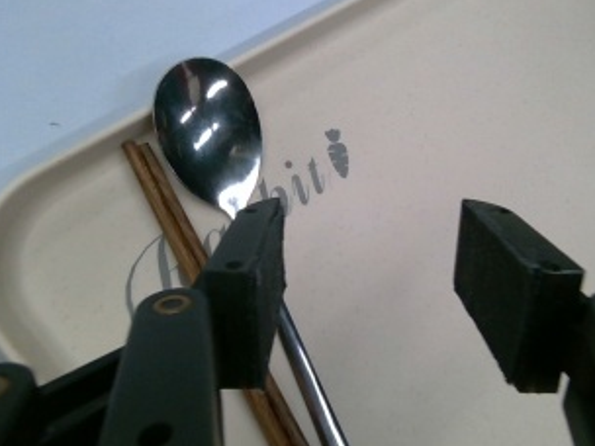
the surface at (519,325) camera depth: 7.4cm
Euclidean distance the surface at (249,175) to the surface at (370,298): 6.7cm
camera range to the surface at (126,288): 14.3cm
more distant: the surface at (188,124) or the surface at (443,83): The surface at (443,83)
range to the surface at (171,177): 15.1cm
